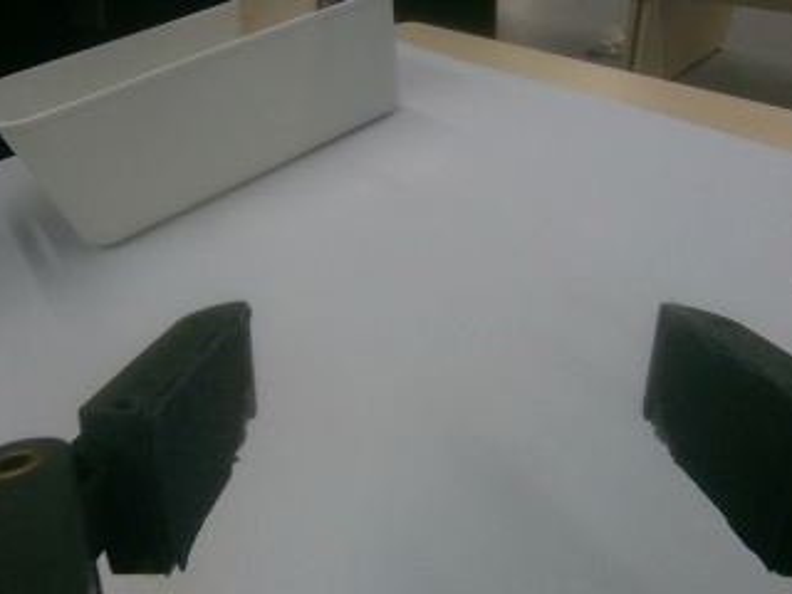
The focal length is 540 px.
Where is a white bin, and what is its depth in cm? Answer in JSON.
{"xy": [154, 117], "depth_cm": 32.9}
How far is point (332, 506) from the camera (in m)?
0.209
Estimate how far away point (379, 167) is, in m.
0.385
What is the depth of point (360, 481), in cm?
21.5
